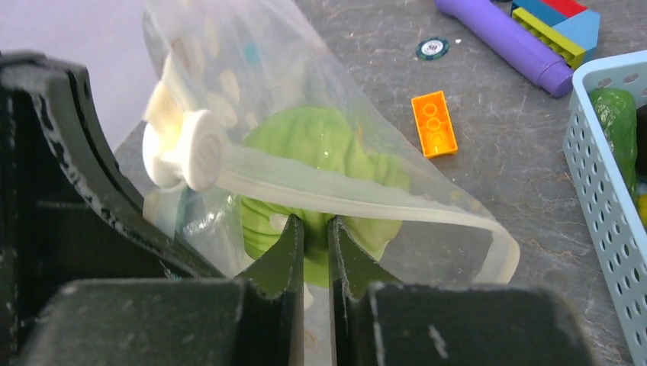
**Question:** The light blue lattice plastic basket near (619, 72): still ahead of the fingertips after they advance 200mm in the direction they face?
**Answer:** no

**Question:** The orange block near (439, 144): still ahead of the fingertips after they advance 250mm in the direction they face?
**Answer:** no

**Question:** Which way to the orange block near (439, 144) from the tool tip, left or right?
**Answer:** right

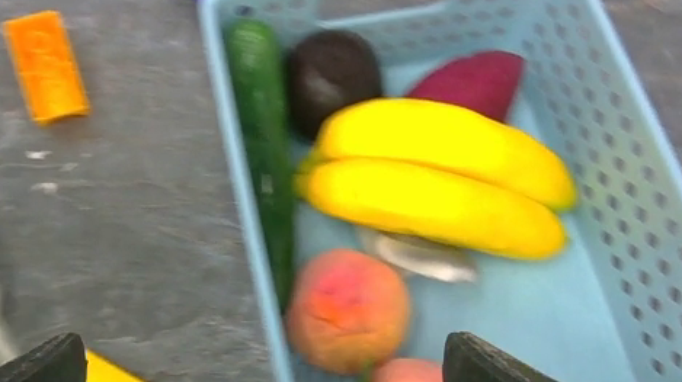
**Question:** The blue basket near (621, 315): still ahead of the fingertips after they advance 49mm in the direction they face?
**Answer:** yes

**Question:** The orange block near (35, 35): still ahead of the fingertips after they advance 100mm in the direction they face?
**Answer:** yes

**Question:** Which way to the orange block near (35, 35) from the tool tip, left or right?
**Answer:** left

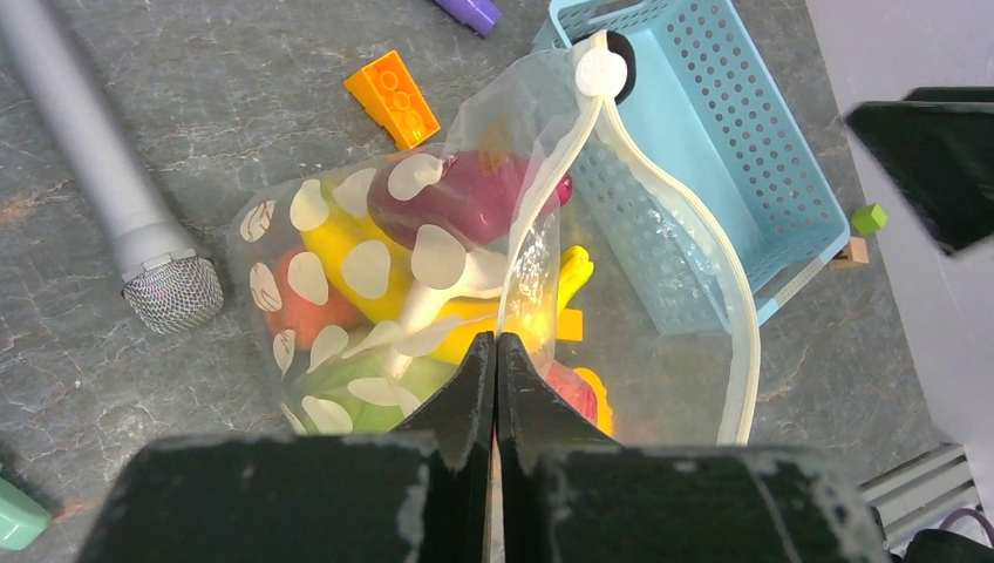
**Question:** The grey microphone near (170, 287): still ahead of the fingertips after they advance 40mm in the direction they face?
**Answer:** yes

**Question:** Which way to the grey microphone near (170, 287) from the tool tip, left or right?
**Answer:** left

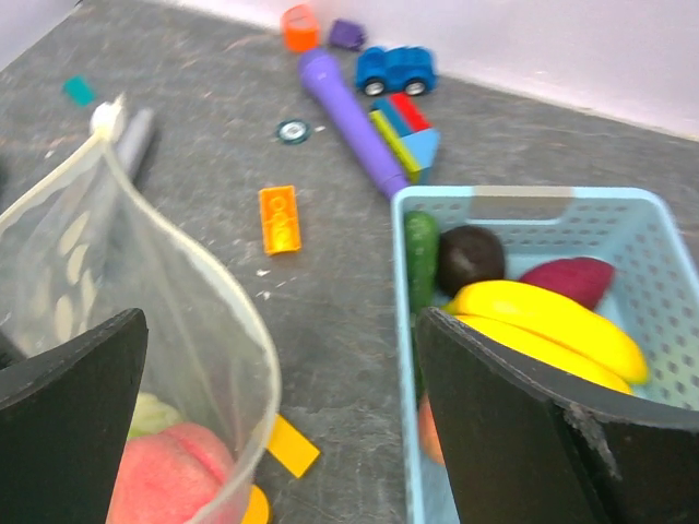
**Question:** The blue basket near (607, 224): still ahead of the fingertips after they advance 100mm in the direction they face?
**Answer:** yes

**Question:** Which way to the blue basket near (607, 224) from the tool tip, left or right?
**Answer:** right

